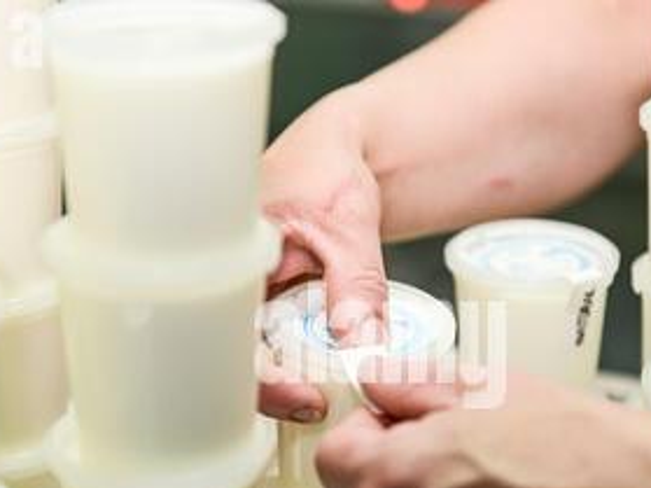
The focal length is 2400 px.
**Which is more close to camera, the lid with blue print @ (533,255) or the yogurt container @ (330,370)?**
the yogurt container

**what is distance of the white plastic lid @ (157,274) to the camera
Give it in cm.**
97.0 centimeters

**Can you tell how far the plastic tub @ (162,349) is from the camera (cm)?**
98.3 centimeters

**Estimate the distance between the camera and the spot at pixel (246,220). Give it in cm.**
99.3 centimeters

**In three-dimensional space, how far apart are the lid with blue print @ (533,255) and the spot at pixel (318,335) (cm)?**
21.0 centimeters

